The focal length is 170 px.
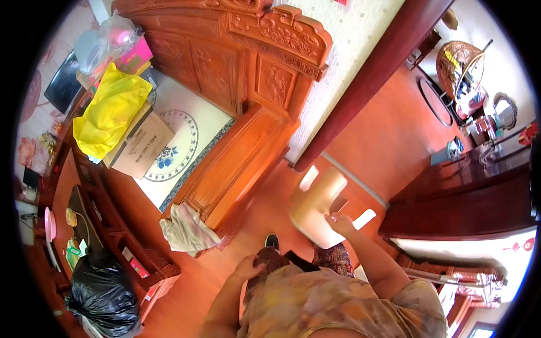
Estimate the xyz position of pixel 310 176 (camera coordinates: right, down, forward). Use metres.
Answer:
(0.143, 0.003, 0.802)

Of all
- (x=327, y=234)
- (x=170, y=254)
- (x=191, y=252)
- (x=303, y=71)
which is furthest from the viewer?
(x=170, y=254)

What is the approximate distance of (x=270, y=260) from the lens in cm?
58.6

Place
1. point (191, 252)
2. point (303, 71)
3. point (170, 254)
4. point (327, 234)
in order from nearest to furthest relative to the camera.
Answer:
point (303, 71)
point (191, 252)
point (327, 234)
point (170, 254)

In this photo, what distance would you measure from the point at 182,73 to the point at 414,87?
297.0 cm

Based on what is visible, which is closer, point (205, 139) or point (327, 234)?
point (327, 234)

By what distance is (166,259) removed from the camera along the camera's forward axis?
97.7cm

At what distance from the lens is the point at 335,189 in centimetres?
52.5

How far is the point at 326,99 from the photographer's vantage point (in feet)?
1.762

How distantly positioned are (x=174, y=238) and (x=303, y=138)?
2.372 ft

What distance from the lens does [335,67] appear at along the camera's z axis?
0.404 metres

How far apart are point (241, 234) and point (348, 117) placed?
1.036m

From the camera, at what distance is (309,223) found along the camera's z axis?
0.560m

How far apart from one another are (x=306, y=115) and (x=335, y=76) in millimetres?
265

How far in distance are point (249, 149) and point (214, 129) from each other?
0.644m

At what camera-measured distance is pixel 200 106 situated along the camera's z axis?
3.385 ft

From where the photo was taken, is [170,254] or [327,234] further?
[170,254]

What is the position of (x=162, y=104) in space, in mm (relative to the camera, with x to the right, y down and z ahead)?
(-954, -585, 1088)

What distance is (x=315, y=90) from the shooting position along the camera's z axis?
1.741 ft

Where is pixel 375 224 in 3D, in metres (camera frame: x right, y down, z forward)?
(0.831, 0.420, 1.289)

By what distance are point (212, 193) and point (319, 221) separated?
36.0cm

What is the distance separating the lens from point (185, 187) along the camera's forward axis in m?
0.530

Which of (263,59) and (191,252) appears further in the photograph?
(191,252)
